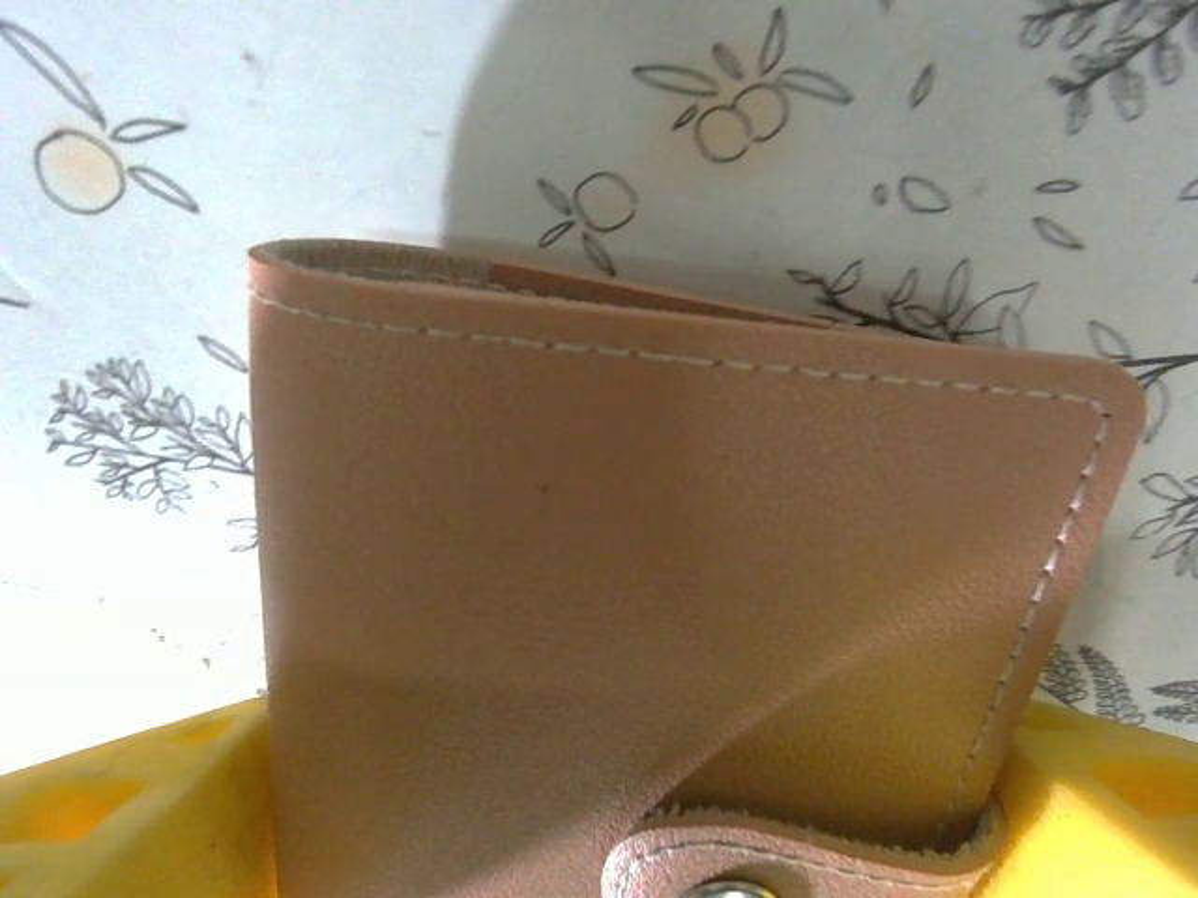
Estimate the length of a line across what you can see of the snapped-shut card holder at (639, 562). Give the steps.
Physical span ≈ 7.2 cm
Edges: (261, 568), (1082, 568)
Span in pixels = 1082 − 261 = 821 px
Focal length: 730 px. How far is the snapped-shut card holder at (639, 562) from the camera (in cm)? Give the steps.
Distance from the camera = focal length × physical span / span in pixels = 730 × 7.2 / 821 = 6.4 cm
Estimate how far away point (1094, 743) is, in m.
0.07
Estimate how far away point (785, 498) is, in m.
0.06
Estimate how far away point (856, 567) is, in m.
0.06
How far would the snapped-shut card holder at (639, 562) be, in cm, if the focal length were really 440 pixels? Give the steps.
Distance from the camera = focal length × physical span / span in pixels = 440 × 7.2 / 821 = 3.9 cm
